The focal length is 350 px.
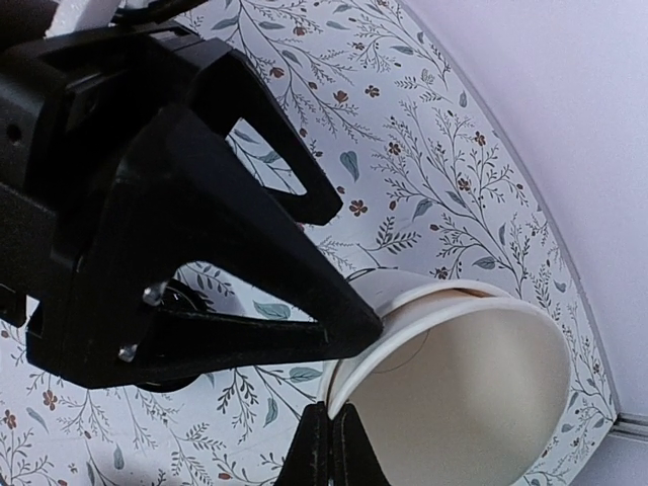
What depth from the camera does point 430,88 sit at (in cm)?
38.5

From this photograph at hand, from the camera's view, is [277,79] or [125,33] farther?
[277,79]

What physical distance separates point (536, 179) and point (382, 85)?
9.42 inches

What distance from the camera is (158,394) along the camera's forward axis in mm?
252

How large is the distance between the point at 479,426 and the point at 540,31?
1.330 feet

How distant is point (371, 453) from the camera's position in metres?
0.07

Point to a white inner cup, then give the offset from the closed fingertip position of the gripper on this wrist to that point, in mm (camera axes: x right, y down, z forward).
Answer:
[456,396], offset (53, 13, 34)

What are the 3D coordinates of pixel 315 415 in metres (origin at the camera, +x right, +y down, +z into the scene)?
(-0.003, 0.045, 0.082)

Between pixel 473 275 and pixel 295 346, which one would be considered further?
pixel 473 275

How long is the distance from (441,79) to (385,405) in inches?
15.65

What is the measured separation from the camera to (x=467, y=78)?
41.0 cm

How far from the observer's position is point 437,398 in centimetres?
13.2

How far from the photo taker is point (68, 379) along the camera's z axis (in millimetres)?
60

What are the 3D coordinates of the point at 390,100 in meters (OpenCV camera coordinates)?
(0.073, -0.158, 0.365)

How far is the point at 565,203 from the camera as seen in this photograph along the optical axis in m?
0.38

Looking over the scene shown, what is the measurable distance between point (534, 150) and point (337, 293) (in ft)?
1.43

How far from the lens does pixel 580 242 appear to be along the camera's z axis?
1.249 ft

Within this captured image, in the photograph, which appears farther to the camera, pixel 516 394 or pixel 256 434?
pixel 256 434
